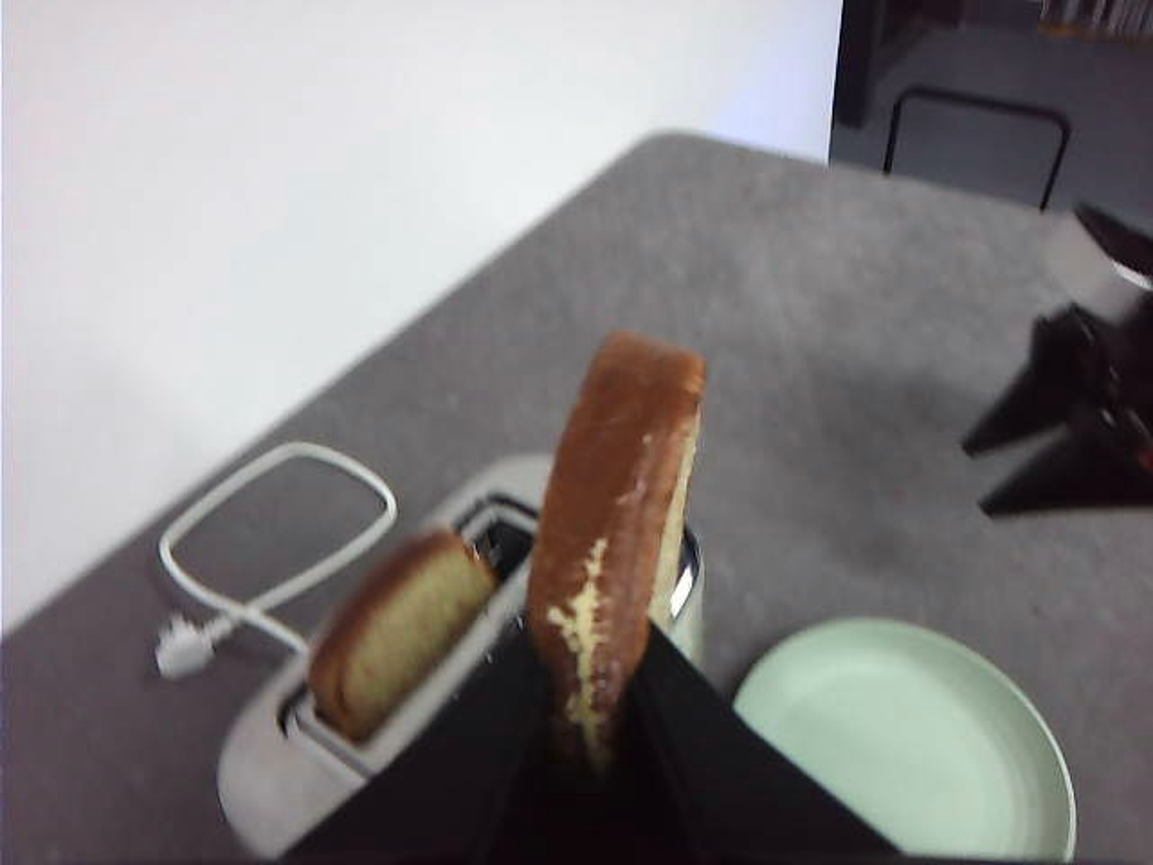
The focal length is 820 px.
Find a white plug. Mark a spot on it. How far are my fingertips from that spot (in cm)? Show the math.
Where the fingertips would meet: pixel (596, 629), depth ≈ 12.3 cm
White plug: pixel (186, 647), depth ≈ 62.2 cm
Ahead = object depth − fingertip depth = 62.2 − 12.3 = 49.9 cm
Right of the fingertips ≈ -30.6 cm
Down from the fingertips ≈ 13.3 cm
Straight-line distance = √(ahead² + right² + down²) = √(49.9² + (-30.6)² + 13.3²) = 60.0 cm
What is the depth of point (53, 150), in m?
0.572
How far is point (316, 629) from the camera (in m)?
0.643
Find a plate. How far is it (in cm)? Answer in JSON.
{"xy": [907, 725], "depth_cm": 54.4}
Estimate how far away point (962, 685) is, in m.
0.557
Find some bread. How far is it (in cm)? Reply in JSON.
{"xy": [422, 599], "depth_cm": 40.2}
